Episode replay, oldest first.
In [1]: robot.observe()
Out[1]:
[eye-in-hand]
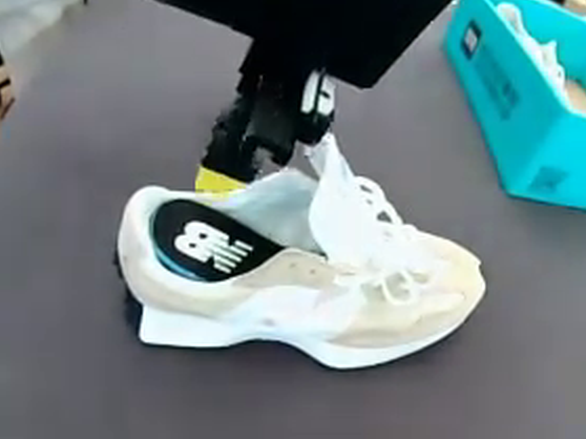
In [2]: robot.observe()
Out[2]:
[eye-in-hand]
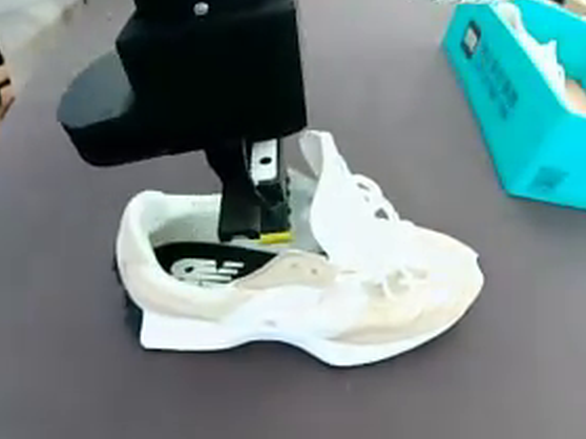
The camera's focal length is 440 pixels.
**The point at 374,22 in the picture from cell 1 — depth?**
14.4 cm

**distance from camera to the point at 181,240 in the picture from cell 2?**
34.4 cm

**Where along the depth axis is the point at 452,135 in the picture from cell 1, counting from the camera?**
53.9 cm

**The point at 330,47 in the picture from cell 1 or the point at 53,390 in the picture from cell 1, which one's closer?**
The point at 330,47 in the picture from cell 1

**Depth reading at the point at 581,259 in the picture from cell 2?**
43.8 cm

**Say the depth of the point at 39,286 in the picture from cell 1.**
36.1 cm

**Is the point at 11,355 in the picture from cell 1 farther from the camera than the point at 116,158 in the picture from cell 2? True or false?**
True

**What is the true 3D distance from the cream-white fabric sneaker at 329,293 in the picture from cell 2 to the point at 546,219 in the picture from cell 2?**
33.7 cm

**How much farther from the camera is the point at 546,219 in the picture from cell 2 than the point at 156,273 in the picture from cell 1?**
19.3 cm

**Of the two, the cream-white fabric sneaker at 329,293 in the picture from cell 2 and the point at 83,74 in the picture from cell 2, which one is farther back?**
The cream-white fabric sneaker at 329,293 in the picture from cell 2

